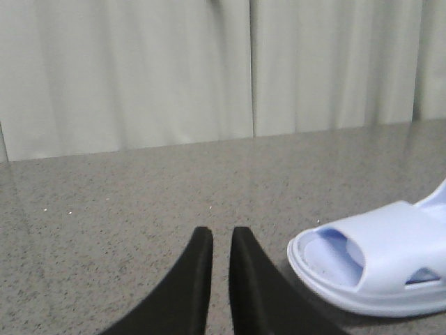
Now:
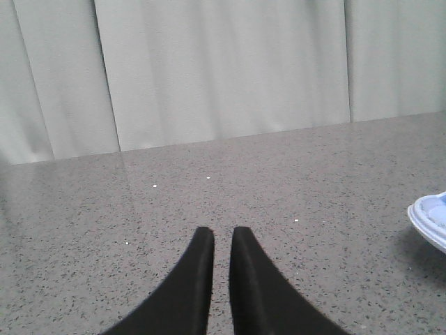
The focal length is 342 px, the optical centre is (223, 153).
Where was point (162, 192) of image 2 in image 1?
[53, 218]
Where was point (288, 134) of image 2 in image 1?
[194, 147]
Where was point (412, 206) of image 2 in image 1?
[291, 244]
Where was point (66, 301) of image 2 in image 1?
out of view
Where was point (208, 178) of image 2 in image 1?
[107, 199]
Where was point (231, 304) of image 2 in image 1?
on the gripper
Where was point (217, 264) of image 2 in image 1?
[107, 308]
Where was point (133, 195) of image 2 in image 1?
[18, 222]
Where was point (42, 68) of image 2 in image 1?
out of view
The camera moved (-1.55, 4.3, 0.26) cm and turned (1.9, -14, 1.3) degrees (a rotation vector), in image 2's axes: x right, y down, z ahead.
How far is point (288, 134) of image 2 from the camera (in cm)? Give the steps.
In image 1: (194, 147)
Lens distortion: small
With the camera's turn undone = (194, 147) rotated by (-1.9, 14, -1.3) degrees = (278, 158)
Shift in y = 158 - 134 = 24 px
Pixels from centre = 158 - 153 = 5 px
Depth = (focal length * move down - pixels from centre * move ahead) / shift = (342 * 4.3 - 5 * 0.26) / 24 = (1470.6 - 1.3) / 24 = 1469.3 / 24 = 61.2 cm
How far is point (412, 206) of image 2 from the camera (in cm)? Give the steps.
In image 1: (291, 244)
Lens distortion: small
With the camera's turn undone = (291, 244) rotated by (-1.9, 14, -1.3) degrees = (388, 262)
Shift in y = 262 - 206 = 56 px
Pixels from centre = 262 - 153 = 109 px
Depth = (focal length * move down - pixels from centre * move ahead) / shift = (342 * 4.3 - 109 * 0.26) / 56 = (1470.6 - 28.34) / 56 = 1442.26 / 56 = 25.8 cm
